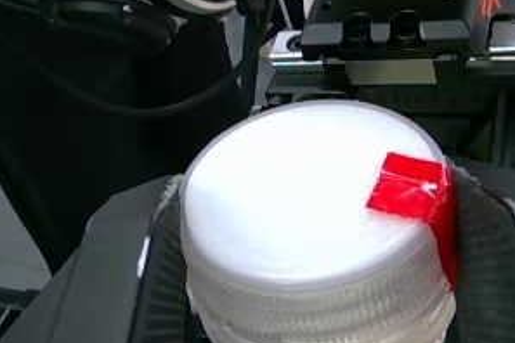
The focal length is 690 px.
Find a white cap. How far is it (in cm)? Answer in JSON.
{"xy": [319, 291], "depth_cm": 8.1}
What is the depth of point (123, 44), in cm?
32.7
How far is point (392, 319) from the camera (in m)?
0.09
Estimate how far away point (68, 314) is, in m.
0.07
